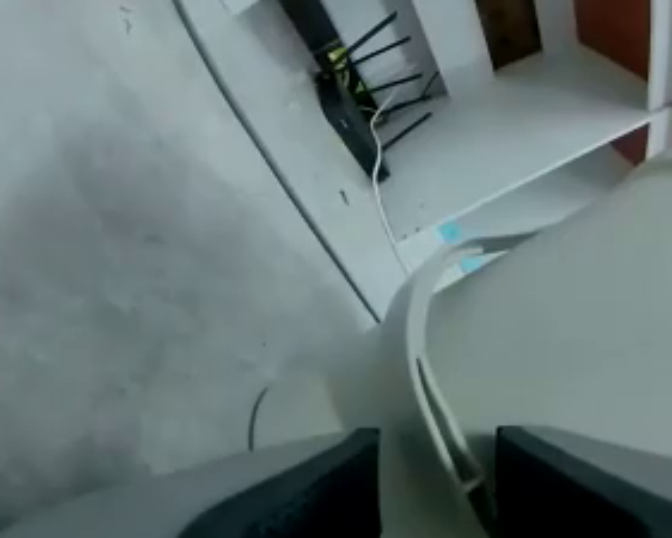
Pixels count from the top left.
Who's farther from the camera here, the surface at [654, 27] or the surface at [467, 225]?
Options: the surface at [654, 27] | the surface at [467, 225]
the surface at [467, 225]
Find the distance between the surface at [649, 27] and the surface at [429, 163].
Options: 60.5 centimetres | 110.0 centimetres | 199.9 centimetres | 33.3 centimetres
60.5 centimetres
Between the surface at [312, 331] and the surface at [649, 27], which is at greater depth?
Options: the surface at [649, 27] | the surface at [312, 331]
the surface at [649, 27]
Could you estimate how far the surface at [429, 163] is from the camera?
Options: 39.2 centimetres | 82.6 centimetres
82.6 centimetres
